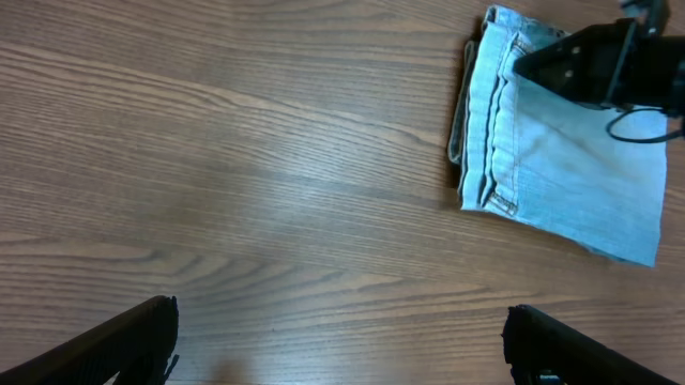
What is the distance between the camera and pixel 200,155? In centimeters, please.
~33.3 cm.
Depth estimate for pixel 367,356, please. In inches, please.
~14.7 in.
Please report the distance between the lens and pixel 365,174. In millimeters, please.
~370 mm.
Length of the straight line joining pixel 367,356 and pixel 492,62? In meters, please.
~0.342 m.
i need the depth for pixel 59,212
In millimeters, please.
~306 mm.
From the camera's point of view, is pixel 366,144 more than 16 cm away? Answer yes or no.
Yes.
